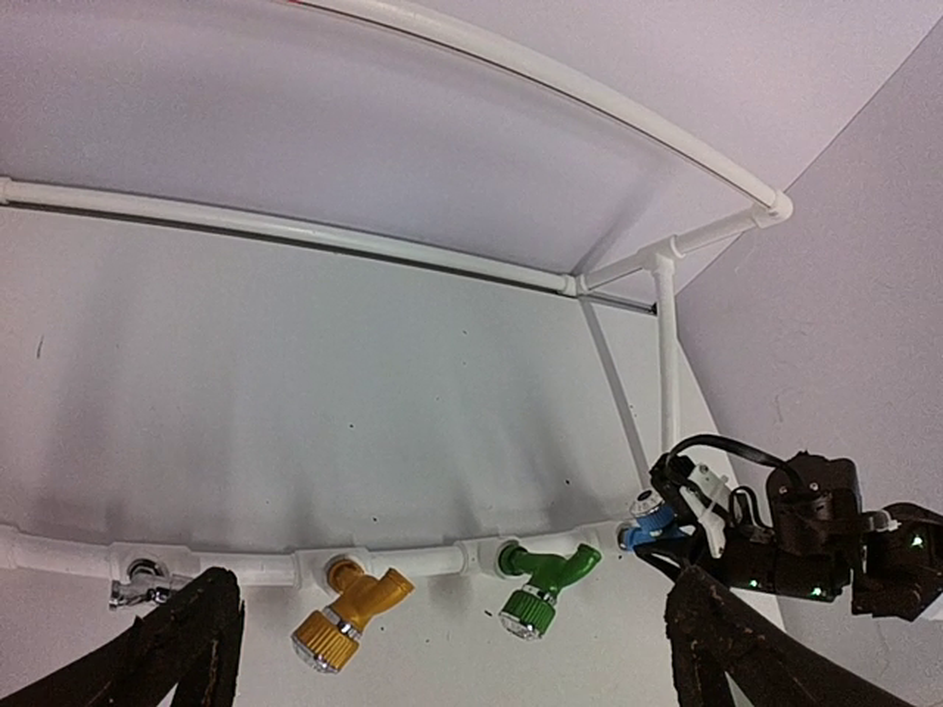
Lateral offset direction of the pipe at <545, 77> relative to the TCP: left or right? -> Right.
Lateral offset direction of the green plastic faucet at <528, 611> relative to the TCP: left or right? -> Right.
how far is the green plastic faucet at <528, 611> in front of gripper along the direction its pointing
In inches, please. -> 6.0 in.
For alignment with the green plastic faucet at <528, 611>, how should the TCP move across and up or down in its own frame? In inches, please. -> Right 2.0 in, down 9.1 in.
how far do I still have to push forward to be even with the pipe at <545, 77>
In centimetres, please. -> 31.1 cm.
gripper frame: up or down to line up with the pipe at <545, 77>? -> Up.
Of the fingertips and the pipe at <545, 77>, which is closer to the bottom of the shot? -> The fingertips.
